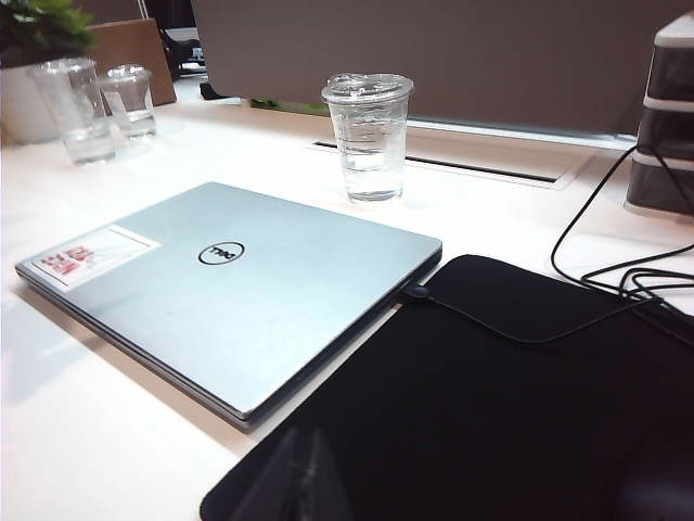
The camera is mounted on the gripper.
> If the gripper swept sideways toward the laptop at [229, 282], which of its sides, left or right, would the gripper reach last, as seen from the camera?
left
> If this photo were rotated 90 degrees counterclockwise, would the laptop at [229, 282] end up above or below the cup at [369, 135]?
below
